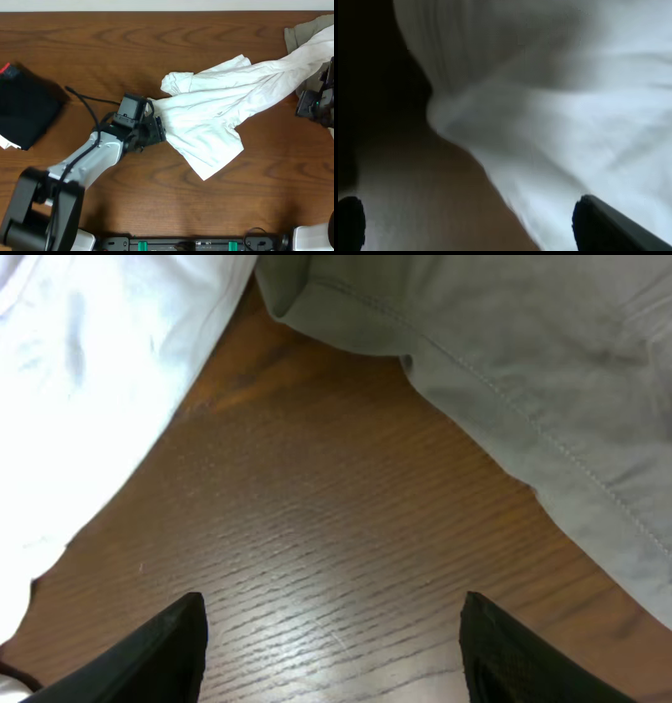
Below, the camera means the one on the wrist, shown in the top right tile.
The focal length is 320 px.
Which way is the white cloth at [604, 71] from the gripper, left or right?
right
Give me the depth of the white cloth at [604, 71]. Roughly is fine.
14 centimeters
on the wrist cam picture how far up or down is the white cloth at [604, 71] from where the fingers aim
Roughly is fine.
2 centimeters up
